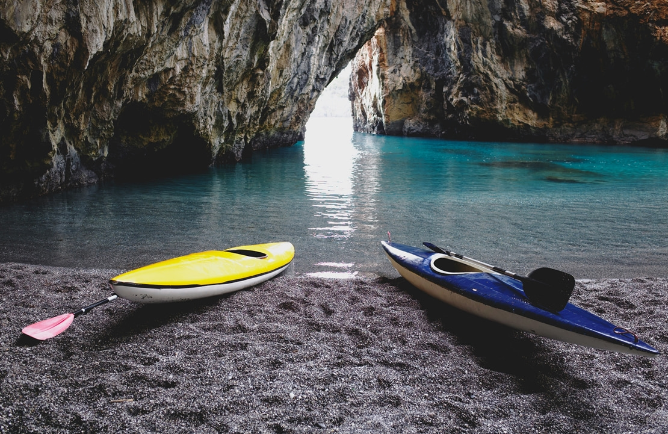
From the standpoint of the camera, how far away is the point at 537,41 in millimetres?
29500

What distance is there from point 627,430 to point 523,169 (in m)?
14.7

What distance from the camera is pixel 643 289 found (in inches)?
166

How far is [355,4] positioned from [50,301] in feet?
66.6

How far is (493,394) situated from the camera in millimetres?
2584

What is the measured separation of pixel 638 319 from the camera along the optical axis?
3.60 meters

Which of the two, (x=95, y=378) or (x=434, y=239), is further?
(x=434, y=239)

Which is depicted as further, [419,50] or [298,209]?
[419,50]

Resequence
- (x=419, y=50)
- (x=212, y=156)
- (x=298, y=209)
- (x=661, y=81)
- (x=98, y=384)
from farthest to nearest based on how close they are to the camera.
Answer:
1. (x=419, y=50)
2. (x=661, y=81)
3. (x=212, y=156)
4. (x=298, y=209)
5. (x=98, y=384)

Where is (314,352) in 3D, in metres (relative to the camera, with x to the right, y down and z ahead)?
(-0.14, 0.97, 2.99)

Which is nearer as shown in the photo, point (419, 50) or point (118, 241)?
point (118, 241)

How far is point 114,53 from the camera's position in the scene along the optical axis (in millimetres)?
7727

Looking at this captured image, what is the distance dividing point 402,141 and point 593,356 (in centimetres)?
3099

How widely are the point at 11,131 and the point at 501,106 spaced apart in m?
31.8

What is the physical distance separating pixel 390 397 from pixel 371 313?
1.24 meters

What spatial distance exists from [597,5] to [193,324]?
32.5 m

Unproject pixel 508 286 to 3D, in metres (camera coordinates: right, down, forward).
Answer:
(1.42, 0.56, 3.38)

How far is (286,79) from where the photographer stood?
18.2m

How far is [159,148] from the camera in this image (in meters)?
12.2

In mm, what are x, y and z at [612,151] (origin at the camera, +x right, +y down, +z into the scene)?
(15915, -3751, 23781)

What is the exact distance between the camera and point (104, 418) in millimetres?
2189

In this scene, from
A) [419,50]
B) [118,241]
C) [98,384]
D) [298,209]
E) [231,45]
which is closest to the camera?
[98,384]

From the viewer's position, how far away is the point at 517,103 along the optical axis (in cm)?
3212
